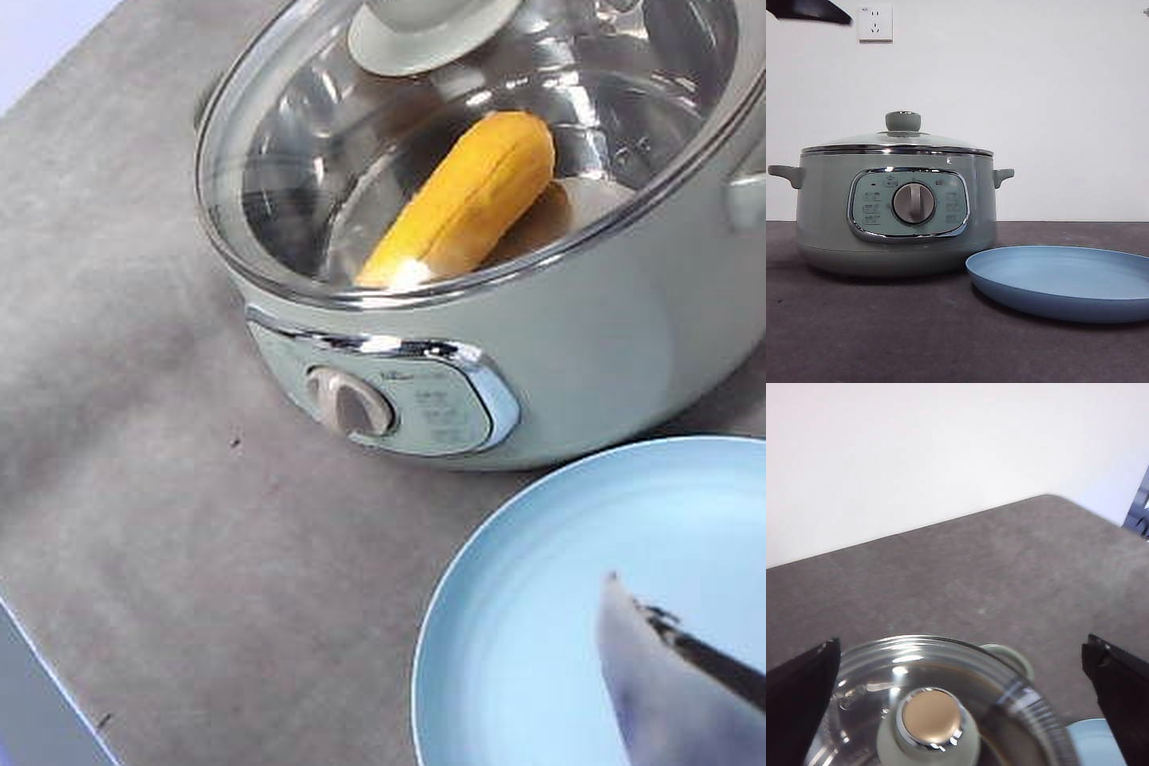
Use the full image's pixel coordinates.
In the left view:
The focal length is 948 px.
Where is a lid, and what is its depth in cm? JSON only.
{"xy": [642, 38], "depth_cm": 43.5}
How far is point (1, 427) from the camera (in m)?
0.613
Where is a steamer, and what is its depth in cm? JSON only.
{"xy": [579, 358], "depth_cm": 34.8}
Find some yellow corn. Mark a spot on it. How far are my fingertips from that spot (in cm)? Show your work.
Where the fingertips would meet: at (277, 621), depth ≈ 13.4 cm
Yellow corn: at (463, 201), depth ≈ 42.1 cm
Ahead = object depth − fingertip depth = 42.1 − 13.4 = 28.7 cm
Right of the fingertips ≈ 8.2 cm
Down from the fingertips ≈ -13.0 cm
Straight-line distance = √(ahead² + right² + down²) = √(28.7² + 8.2² + (-13.0)²) = 32.6 cm
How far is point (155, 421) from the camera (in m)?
0.555
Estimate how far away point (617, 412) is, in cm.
37.4
